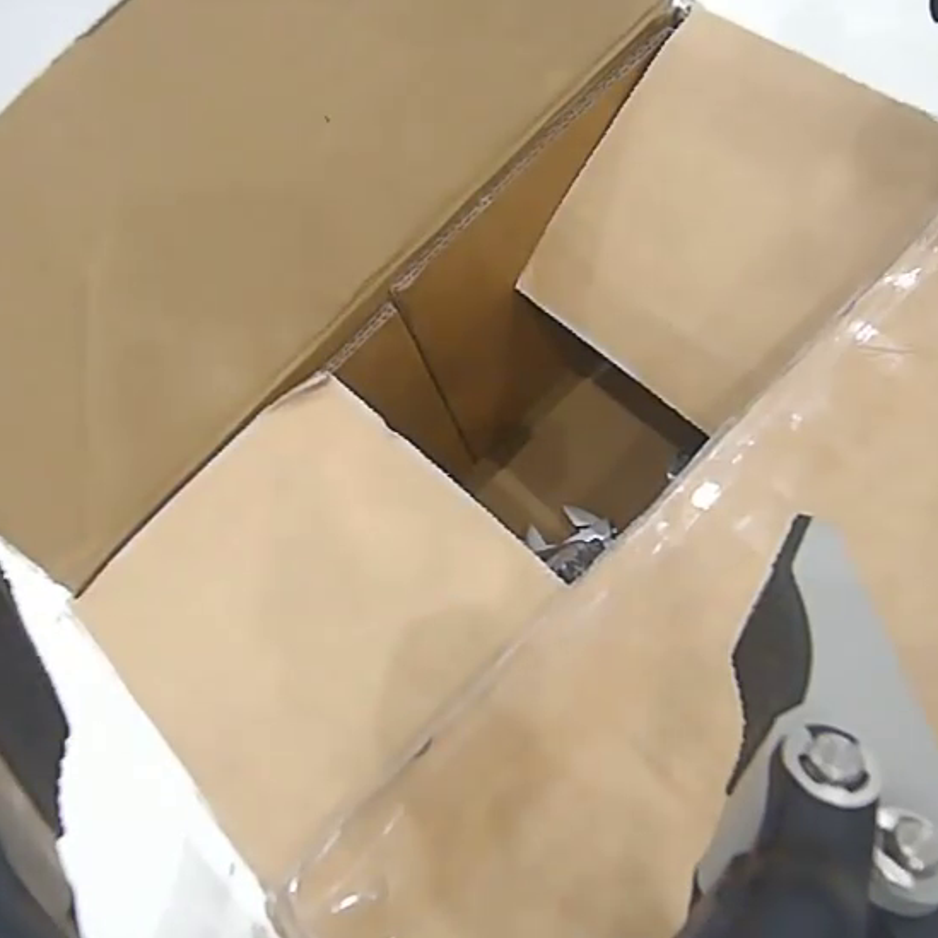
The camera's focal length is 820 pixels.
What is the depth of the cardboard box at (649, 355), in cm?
25.8
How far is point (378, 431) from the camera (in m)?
0.268
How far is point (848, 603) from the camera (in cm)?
10.3
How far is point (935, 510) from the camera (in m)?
0.206
